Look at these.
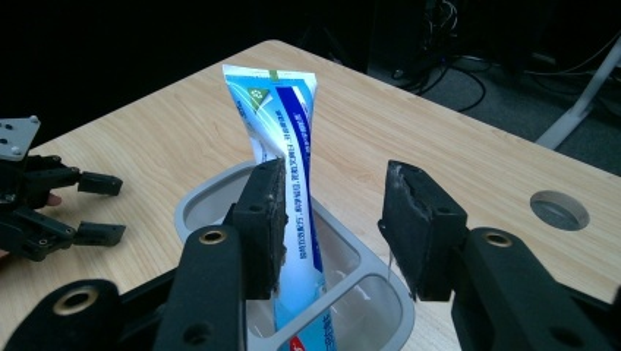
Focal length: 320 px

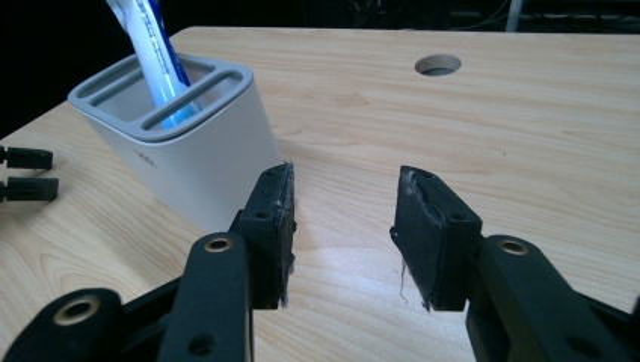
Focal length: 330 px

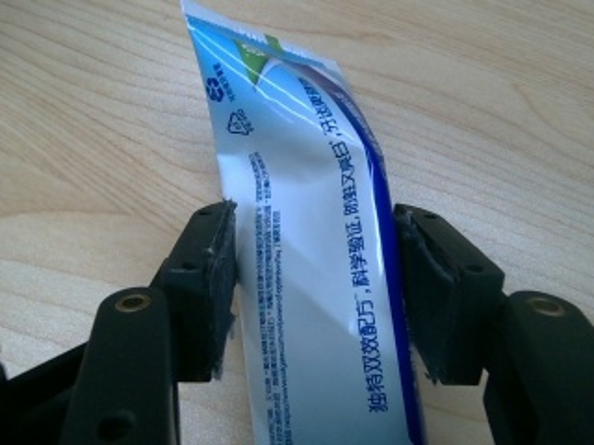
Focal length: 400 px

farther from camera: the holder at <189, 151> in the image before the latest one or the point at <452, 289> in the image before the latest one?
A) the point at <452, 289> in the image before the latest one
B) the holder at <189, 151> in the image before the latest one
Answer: B
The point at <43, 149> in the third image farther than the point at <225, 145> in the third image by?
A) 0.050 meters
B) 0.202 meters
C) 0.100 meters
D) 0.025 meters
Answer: D
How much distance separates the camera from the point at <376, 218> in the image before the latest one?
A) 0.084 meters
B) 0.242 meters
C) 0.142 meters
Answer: B
